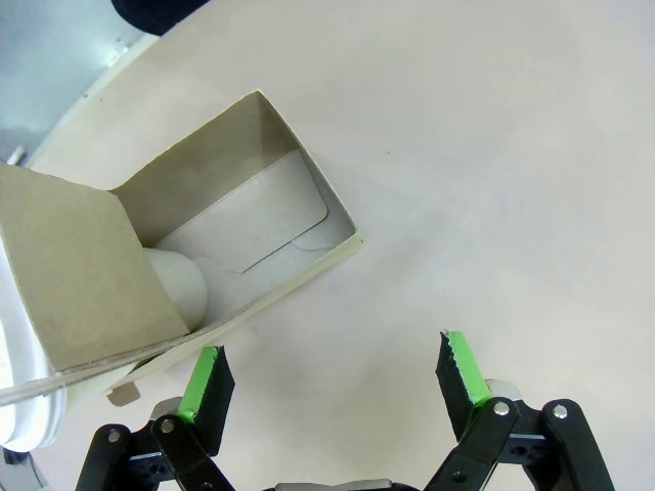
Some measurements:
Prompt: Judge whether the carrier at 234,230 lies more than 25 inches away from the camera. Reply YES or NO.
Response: NO

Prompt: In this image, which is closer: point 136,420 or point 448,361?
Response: point 448,361

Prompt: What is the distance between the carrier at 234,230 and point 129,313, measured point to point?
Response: approx. 5.2 inches

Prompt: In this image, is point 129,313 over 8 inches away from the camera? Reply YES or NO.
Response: NO

